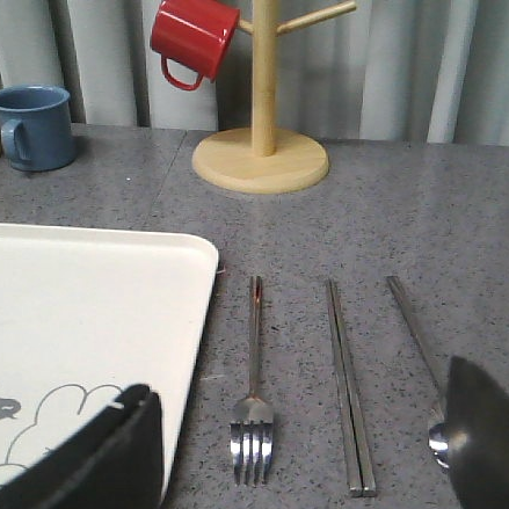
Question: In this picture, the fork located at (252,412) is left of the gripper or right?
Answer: left

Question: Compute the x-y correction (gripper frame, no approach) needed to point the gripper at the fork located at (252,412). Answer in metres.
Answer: left by 0.031 m and down by 0.129 m

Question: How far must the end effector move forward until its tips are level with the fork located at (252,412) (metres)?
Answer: 0.187 m

